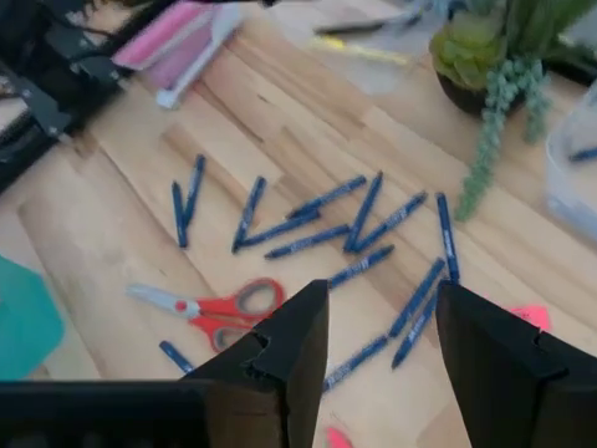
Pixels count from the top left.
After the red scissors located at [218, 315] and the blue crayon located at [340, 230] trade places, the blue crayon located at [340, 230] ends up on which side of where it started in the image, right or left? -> Left.
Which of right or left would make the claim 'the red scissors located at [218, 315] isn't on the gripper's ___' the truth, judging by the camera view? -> Right.
